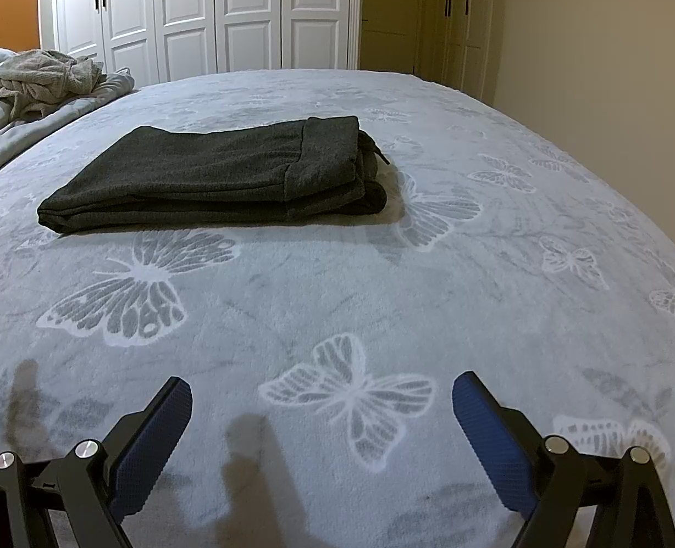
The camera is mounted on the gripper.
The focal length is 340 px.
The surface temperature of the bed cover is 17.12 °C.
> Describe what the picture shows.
A folded dark garment lies on a pale grey butterfly-patterned bed cover, with two gripper fingers in front and white paneled doors in the background.
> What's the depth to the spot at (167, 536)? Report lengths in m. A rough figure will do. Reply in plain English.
Roughly 0.08 metres from the viewpoint.
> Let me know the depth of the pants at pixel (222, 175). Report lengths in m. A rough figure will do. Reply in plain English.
It's about 0.24 metres away.
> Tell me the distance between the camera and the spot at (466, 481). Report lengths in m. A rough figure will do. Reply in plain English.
0.11 metres.
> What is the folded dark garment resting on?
a bed with a butterfly-patterned cover
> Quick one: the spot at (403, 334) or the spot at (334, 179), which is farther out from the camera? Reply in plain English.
Looks like the spot at (334, 179).
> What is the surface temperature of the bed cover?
17.12 °C
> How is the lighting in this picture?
dim indoor light with soft shadows
